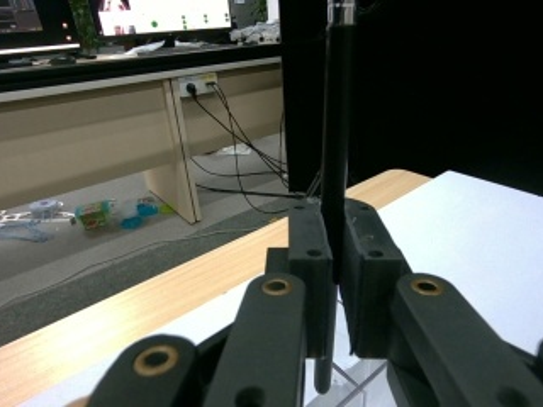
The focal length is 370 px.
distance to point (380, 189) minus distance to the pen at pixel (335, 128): 17.9 in
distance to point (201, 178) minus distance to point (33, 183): 35.2 in
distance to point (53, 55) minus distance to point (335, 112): 60.9 in
